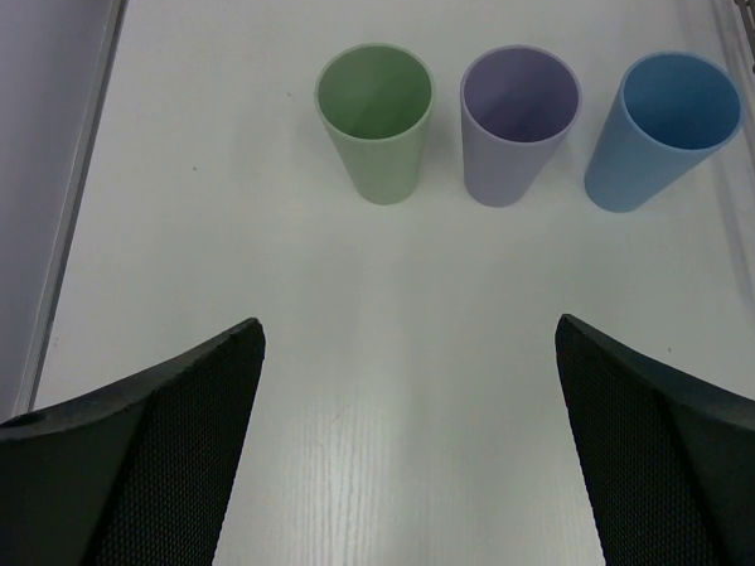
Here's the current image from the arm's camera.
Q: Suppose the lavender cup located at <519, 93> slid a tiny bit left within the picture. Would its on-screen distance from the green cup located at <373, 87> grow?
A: no
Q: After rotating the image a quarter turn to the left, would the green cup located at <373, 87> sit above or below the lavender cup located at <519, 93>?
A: below
